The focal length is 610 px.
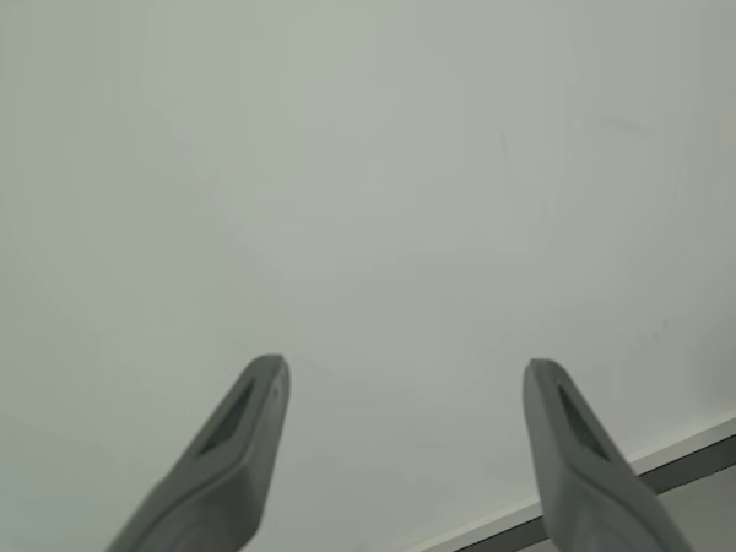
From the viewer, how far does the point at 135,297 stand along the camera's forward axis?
730mm

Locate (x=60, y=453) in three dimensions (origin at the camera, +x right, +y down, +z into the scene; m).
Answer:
(-0.425, 0.246, 0.840)

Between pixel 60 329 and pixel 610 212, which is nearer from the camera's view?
pixel 610 212

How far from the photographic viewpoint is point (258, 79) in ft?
2.029

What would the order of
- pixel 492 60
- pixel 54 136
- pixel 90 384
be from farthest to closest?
pixel 90 384 > pixel 54 136 > pixel 492 60

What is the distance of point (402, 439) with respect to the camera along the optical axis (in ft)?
2.431

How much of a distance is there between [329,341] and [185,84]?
0.308 metres

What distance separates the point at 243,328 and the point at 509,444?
0.354 meters

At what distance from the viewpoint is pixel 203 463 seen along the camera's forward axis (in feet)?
0.275

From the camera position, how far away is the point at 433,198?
628mm

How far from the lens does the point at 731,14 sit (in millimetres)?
524

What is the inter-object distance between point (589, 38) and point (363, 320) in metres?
0.365

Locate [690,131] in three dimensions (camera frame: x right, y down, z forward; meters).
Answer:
(0.307, -0.138, 0.563)

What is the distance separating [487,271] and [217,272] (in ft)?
0.998

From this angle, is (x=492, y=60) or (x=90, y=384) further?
(x=90, y=384)

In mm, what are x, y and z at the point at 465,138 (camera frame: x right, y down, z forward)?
(96, -135, 603)

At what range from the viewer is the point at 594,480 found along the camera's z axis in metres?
0.078

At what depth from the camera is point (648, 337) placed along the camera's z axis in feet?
2.104

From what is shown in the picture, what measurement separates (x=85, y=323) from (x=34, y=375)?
120mm

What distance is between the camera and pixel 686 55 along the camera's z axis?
0.542 meters

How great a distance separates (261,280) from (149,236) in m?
0.133

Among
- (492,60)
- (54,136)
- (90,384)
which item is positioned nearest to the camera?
(492,60)

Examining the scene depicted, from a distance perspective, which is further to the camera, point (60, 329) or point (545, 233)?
point (60, 329)
